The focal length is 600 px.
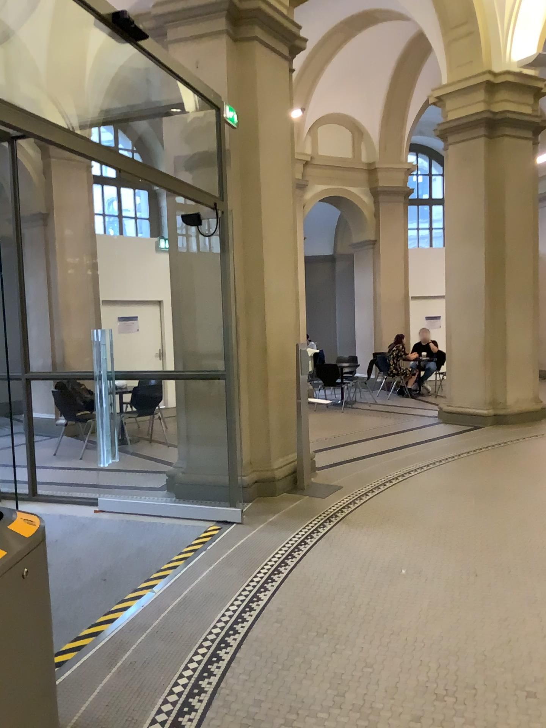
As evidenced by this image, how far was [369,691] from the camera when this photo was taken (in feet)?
8.28

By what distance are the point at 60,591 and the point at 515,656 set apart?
2.47 m

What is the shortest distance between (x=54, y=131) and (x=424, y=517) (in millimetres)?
3581

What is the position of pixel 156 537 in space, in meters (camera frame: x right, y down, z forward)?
(-0.85, 1.27, 4.36)

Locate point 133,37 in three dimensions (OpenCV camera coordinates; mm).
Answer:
(-809, -1872, 3484)

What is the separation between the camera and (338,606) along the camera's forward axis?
325 cm

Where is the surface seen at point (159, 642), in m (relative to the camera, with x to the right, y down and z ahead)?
(-0.56, 1.37, 2.94)

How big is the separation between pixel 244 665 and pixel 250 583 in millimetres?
833

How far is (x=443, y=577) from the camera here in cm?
355

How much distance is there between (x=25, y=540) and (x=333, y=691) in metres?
1.56

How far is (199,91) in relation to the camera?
14.7 feet

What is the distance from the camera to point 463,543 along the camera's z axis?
405 centimetres

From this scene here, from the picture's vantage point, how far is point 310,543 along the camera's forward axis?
13.7ft

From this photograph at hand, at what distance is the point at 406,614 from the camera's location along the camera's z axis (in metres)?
3.13

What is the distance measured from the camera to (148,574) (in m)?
3.75

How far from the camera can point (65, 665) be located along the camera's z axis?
276cm
